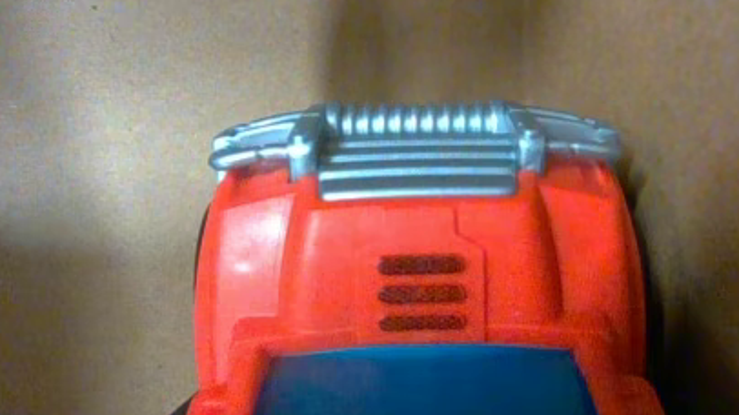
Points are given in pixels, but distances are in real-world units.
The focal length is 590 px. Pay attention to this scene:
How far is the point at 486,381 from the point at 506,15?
0.286 ft

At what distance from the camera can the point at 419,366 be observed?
68mm

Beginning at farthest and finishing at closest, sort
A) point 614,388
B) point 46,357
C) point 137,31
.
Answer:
1. point 46,357
2. point 137,31
3. point 614,388

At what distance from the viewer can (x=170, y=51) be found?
0.124 meters

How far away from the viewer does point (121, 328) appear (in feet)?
0.472

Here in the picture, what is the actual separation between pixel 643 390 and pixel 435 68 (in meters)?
0.081

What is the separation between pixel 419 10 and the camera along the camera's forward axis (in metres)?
0.124

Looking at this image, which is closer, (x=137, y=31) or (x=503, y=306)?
(x=503, y=306)

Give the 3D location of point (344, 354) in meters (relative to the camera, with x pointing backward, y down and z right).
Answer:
(-0.070, 0.017, -0.003)

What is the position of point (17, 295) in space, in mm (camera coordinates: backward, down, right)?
(-140, 20, -79)

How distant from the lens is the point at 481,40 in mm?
127

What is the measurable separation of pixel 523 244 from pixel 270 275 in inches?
1.24

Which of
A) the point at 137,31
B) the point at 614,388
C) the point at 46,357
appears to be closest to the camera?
the point at 614,388

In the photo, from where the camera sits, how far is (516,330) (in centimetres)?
6.8

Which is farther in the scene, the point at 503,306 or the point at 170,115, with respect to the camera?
the point at 170,115

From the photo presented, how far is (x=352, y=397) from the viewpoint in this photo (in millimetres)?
67

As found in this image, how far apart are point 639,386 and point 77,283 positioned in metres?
0.121

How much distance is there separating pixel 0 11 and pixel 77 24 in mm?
14

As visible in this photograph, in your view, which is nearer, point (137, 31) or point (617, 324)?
point (617, 324)

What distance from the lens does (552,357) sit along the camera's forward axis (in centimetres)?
6.6

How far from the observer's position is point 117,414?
0.151 meters

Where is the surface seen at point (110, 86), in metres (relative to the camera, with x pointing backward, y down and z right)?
(-0.126, -0.025, -0.053)
